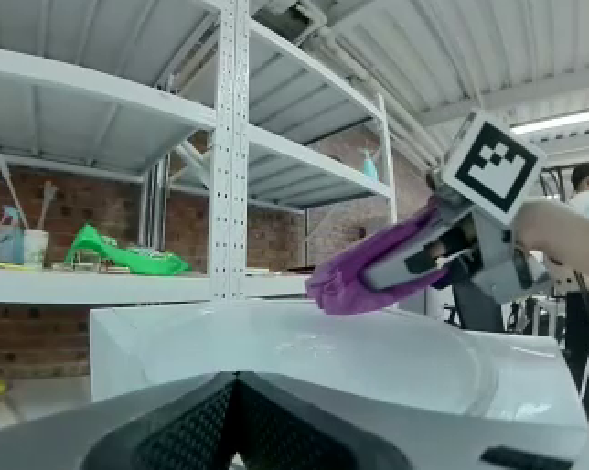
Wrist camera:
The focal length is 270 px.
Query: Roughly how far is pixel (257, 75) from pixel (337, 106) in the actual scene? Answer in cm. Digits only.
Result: 45.5
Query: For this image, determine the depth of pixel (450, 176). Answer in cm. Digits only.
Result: 20.8
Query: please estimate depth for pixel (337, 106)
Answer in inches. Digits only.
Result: 53.1
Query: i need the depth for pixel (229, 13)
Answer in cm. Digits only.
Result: 71.3
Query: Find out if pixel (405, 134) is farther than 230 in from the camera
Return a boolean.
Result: False
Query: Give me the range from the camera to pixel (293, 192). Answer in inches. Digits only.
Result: 55.3
